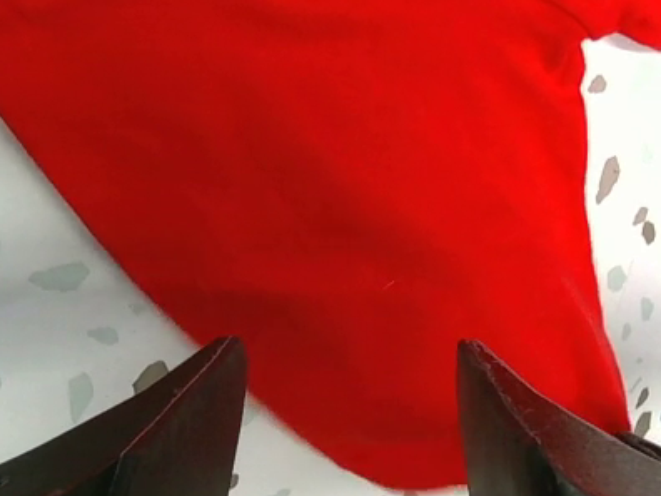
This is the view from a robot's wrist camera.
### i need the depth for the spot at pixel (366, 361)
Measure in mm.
218 millimetres

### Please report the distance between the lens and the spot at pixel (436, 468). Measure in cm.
26.1 centimetres

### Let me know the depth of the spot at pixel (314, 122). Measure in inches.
7.5 inches

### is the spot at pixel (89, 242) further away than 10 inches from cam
no

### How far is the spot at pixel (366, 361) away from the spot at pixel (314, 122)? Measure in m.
0.081 metres

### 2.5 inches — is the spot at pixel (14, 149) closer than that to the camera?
no

